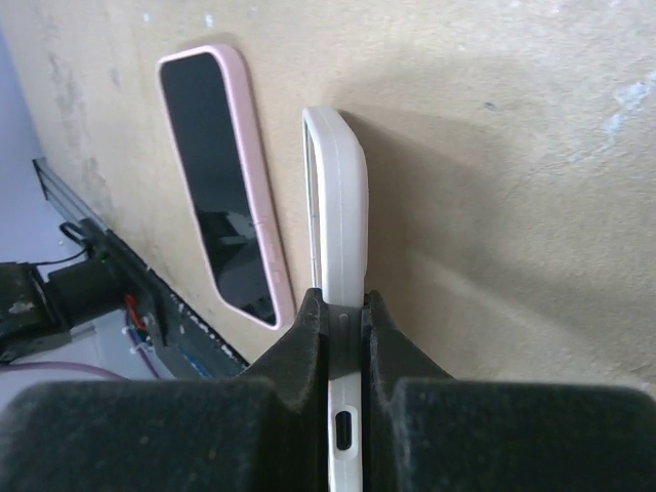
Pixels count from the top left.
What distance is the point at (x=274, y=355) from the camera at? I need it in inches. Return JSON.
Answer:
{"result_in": 3.6}
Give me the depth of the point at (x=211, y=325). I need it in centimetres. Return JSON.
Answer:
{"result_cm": 36.9}
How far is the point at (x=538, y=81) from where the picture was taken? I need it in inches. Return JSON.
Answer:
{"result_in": 4.5}
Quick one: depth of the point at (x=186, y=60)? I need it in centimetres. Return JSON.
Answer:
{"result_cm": 22.1}
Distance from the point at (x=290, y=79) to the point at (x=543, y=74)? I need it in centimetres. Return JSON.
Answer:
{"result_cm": 10.6}
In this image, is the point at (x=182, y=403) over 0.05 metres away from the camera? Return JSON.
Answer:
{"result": false}
